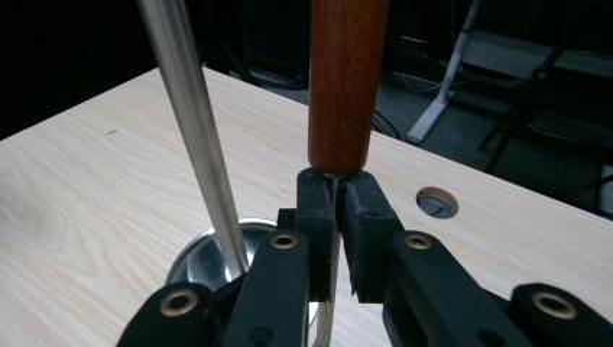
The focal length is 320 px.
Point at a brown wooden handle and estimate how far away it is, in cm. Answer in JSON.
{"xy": [347, 20], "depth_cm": 7.3}
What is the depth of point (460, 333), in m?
0.05
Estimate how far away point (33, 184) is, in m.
0.39
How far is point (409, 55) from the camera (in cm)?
211.6
